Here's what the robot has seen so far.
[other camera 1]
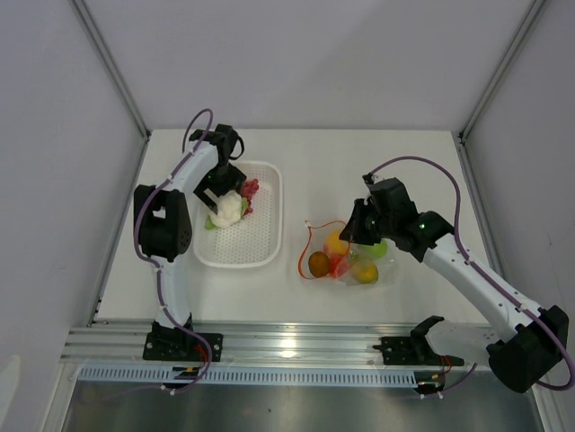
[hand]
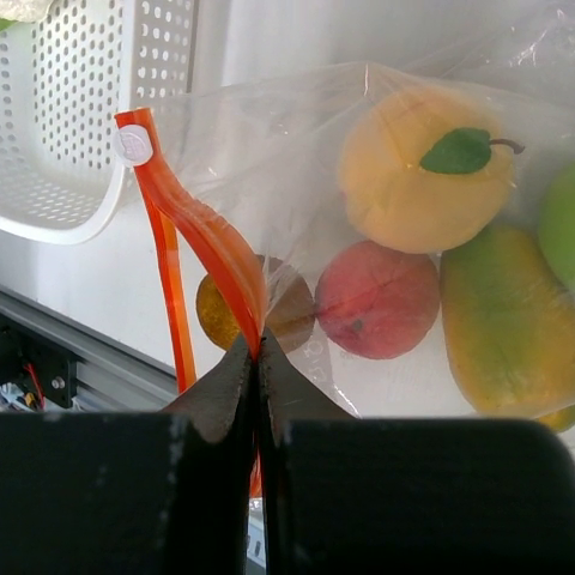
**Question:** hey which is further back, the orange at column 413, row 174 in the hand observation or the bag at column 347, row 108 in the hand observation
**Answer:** bag

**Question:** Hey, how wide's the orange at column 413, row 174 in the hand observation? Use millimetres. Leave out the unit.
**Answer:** 92

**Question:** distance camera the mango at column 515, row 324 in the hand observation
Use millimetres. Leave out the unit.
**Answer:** 228

